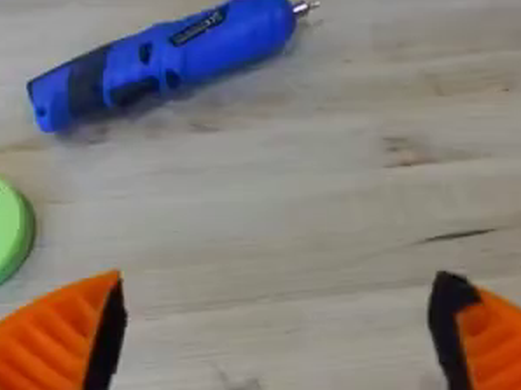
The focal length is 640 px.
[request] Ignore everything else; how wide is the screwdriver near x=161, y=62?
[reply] 49 millimeters
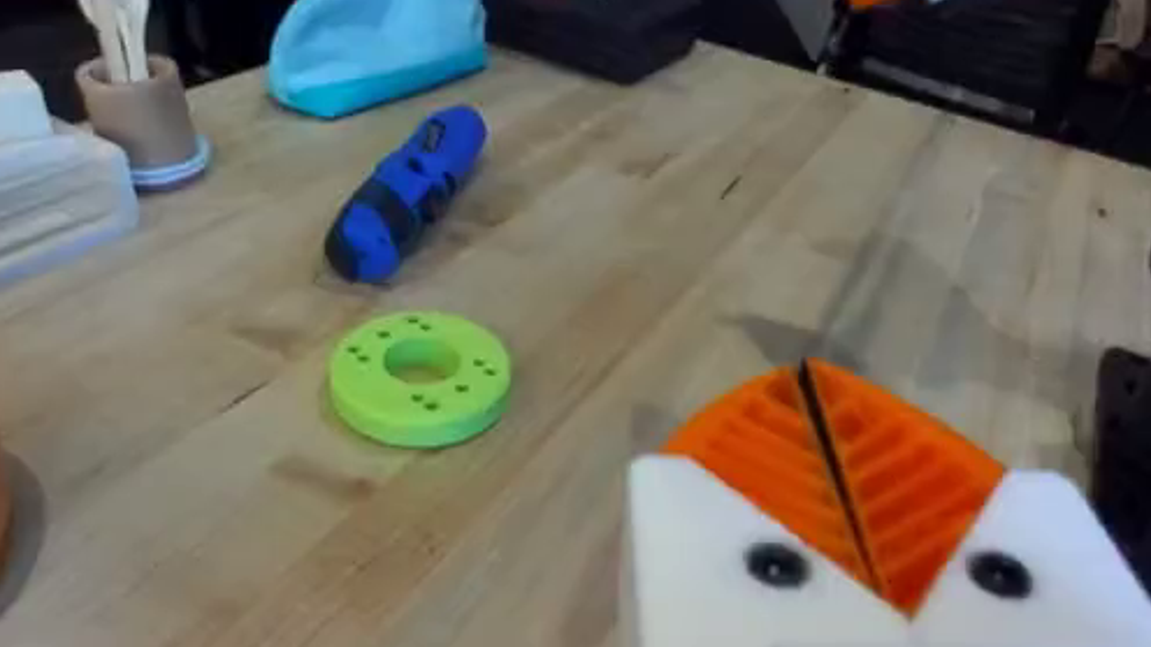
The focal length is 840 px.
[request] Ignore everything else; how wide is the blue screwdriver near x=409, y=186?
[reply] 51 millimeters
